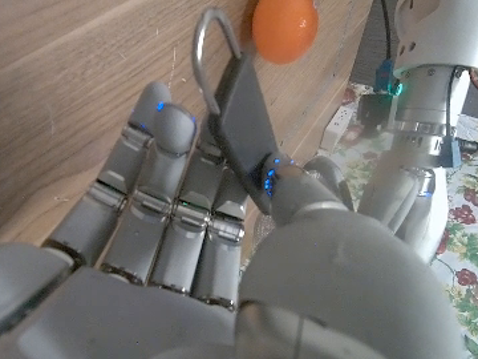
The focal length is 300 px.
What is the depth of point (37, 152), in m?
0.196
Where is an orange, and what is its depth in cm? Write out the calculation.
Pixel: (284, 21)
Opposite edges: (251, 23), (318, 23)
Apparent size = 318 - 251 = 67 px
Actual size ≈ 6.9 cm
Distance = focal length * actual size / apparent size = 300 * 6.9 / 67 = 30.9 cm
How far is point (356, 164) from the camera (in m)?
0.941
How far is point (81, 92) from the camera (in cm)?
20.5
